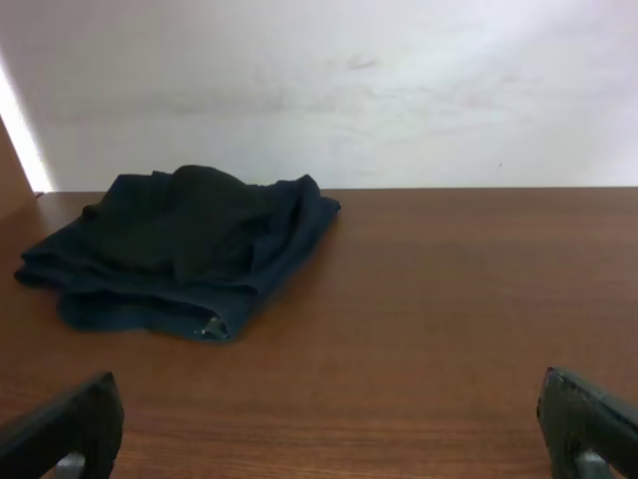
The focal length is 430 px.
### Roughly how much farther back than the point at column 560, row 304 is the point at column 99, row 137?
28 centimeters

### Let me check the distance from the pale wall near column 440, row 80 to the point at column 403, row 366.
38 centimeters

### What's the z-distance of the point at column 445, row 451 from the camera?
26 centimeters

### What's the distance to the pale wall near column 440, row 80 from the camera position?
54 centimeters

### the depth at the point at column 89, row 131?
65 centimeters

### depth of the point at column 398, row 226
52 centimeters

